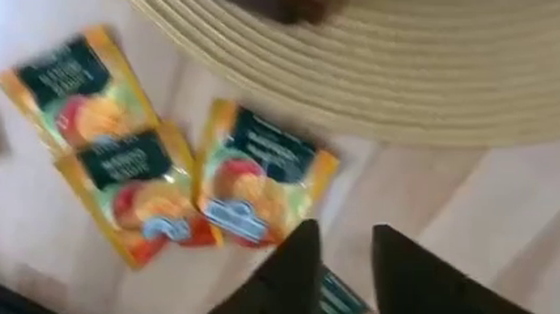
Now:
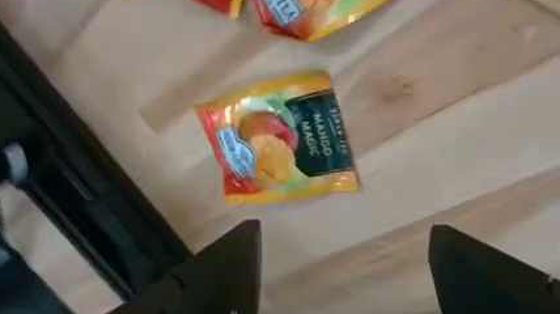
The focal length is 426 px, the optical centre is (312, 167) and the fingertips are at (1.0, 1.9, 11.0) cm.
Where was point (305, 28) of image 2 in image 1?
[274, 233]
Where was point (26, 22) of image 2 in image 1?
[73, 305]
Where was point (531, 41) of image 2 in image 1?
[446, 169]
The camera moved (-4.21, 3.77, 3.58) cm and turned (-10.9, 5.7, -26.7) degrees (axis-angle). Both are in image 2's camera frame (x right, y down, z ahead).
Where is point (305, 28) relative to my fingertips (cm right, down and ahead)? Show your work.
Same point in image 1: (274, 233)
Lens distortion: small
Without the rotation = (274, 233) rotated by (10.9, -5.7, 26.7) degrees = (225, 121)
Parallax in y = 121 - 28 = 93 px
Pixels from centre = 121 - 167 = -46 px
Depth = (focal length * move down - pixels from centre * move ahead) / parallax = (426 * 3.77 - (-46) * 3.58) / 93 = (1606.02 - (-164.68)) / 93 = 1770.7 / 93 = 19.0 cm
Right of the camera = (x - centre x) * depth / focal length = (305 - 312) * 19.0 / 426 = -0.3 cm
Down from the camera = (y - centre y) * depth / focal length = (28 - 167) * 19.0 / 426 = -6.2 cm
From the fingertips = (right, down, depth) - fingertips = (-0.3, -6.2, 19.0) - (1.0, 1.9, 11.0) = (-1.3, -8.1, 8.0) cm
Would the fingertips close on that exact spot? no
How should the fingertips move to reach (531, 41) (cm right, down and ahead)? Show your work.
Same point in image 1: (446, 169)
Lens distortion: small
Without the rotation = (446, 169) rotated by (10.9, -5.7, 26.7) degrees = (406, 141)
Parallax in x = 406 - 531 = -125 px
Pixels from centre = 406 - 312 = 94 px
Depth = (focal length * move right - pixels from centre * move ahead) / parallax = (426 * (-4.21) - 94 * 3.58) / (-125) = (-1793.46 - 336.52) / (-125) = -2129.98 / (-125) = 17.0 cm
Right of the camera: about 8.9 cm
Down from the camera: about -5.1 cm
From the fingertips = (right, down, depth) - fingertips = (8.9, -5.1, 17.0) - (1.0, 1.9, 11.0) = (7.9, -7.0, 6.0) cm
Would the fingertips close on that exact spot? no
